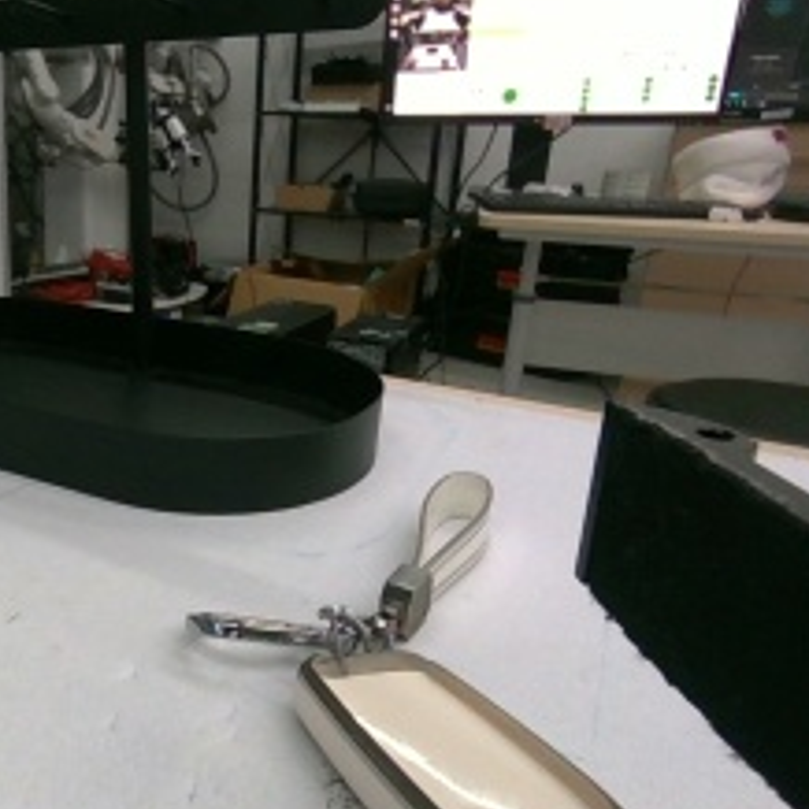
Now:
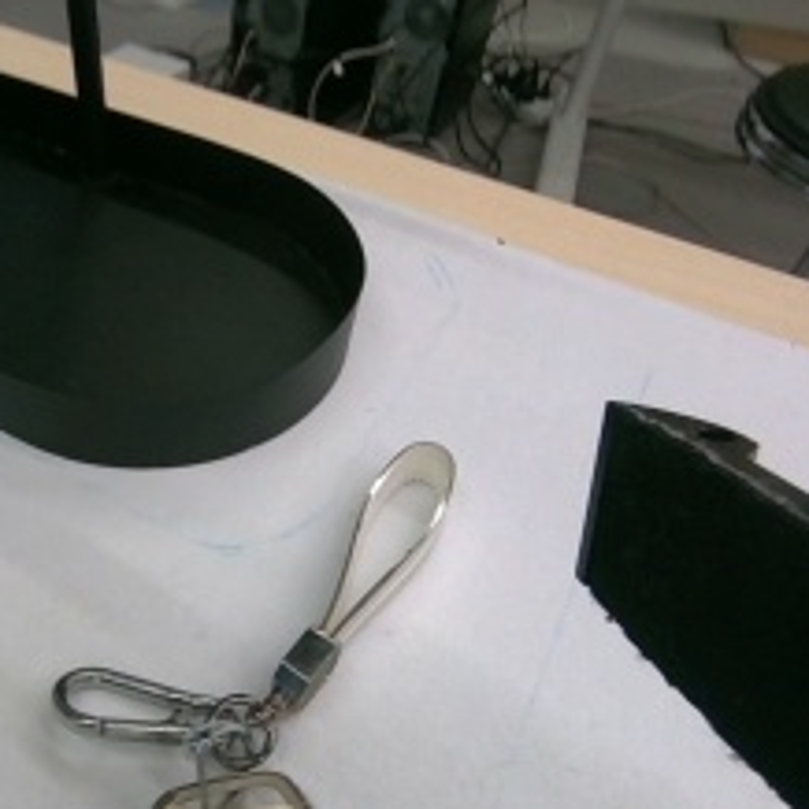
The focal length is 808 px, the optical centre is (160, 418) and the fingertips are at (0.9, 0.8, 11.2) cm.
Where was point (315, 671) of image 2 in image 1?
[416, 584]
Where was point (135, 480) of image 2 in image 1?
[220, 522]
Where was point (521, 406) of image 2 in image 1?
[527, 479]
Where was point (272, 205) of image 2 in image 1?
[295, 375]
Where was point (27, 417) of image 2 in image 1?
[118, 477]
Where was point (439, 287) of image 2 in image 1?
[438, 422]
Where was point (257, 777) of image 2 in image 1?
[388, 654]
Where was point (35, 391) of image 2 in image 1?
[119, 442]
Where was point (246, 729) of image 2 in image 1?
[365, 634]
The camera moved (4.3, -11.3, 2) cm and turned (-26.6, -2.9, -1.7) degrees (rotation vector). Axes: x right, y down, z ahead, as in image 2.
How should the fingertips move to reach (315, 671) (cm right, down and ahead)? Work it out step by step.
In image 1: (416, 584)
Lens distortion: small
Corrected for the turn = (416, 584) rotated by (26.6, 2.9, 1.7) degrees = (466, 210)
Shift in y = 210 - 671 = -461 px
Pixels from centre = 210 - 418 = -208 px
Depth = (focal length · move down - pixels from centre · move ahead) / shift = (808 · (-11.3) - (-208) · 2) / (-461) = (-9130.4 - (-416)) / (-461) = -8714.4 / (-461) = 18.9 cm
Right of the camera = (x - centre x) · depth / focal length = (315 - 160) · 18.9 / 808 = 3.6 cm
Down from the camera = (y - centre y) · depth / focal length = (671 - 418) · 18.9 / 808 = 5.9 cm
From the fingertips = (right, down, depth) - fingertips = (3.6, 5.9, 18.9) - (0.9, 0.8, 11.2) = (2.7, 5.1, 7.7) cm
Is that point where the fingertips would close? no
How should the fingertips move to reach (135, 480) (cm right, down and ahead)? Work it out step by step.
In image 1: (220, 522)
Lens distortion: small
Corrected for the turn = (220, 522) rotated by (26.6, 2.9, 1.7) degrees = (269, 138)
Shift in y = 138 - 480 = -342 px
Pixels from centre = 138 - 418 = -280 px
Depth = (focal length · move down - pixels from centre · move ahead) / shift = (808 · (-11.3) - (-280) · 2) / (-342) = (-9130.4 - (-560)) / (-342) = -8570.4 / (-342) = 25.1 cm
Right of the camera = (x - centre x) · depth / focal length = (135 - 160) · 25.1 / 808 = -0.8 cm
Down from the camera = (y - centre y) · depth / focal length = (480 - 418) · 25.1 / 808 = 1.9 cm
From the fingertips = (right, down, depth) - fingertips = (-0.8, 1.9, 25.1) - (0.9, 0.8, 11.2) = (-1.7, 1.1, 13.9) cm
Is that point where the fingertips would close? no
